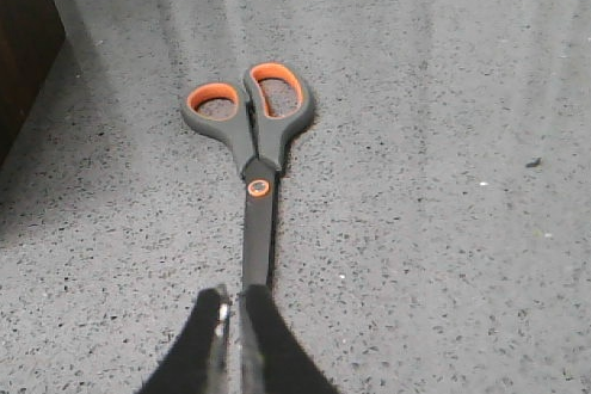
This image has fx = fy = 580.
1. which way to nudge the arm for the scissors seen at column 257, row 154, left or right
Right, I think.
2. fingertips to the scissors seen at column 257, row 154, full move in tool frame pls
The gripper should go 0.016 m to the right, 0.032 m down and 0.198 m forward.
